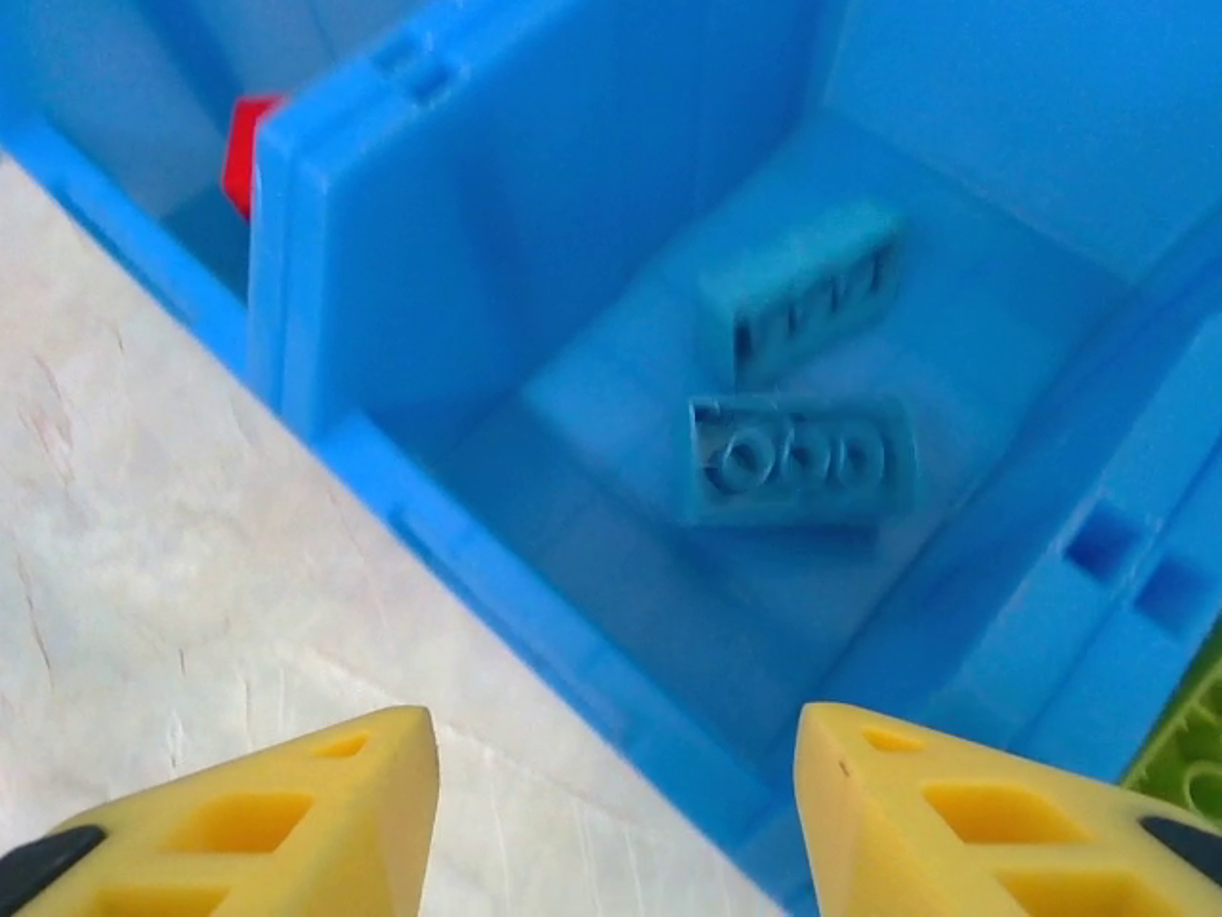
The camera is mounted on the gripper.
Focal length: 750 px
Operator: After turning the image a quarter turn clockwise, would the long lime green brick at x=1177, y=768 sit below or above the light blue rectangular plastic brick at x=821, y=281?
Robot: Below
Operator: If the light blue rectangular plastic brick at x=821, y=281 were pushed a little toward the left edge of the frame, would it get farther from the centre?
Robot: No
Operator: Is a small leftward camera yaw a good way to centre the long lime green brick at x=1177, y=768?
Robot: No
